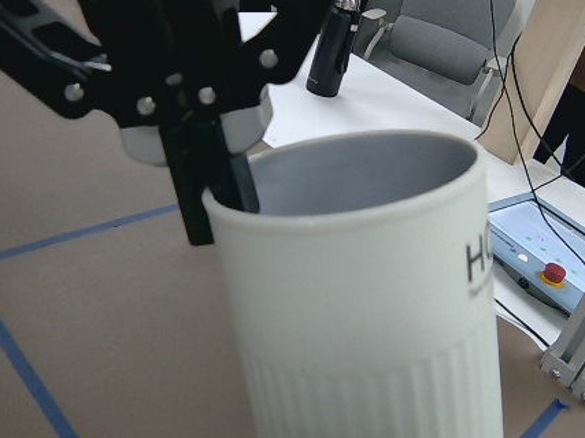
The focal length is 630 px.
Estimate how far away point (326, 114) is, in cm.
125.5
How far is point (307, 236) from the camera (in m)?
0.18
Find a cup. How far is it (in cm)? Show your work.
Pixel: (373, 334)
Edge pixels: (232, 315), (493, 296)
Apparent span = sqrt((493 - 232)^2 + (315 - 296)^2) = 262 px
Physical span ≈ 8.4 cm
Distance = focal length * physical span / apparent span = 630 * 8.4 / 262 = 20.2 cm
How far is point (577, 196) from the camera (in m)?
1.24
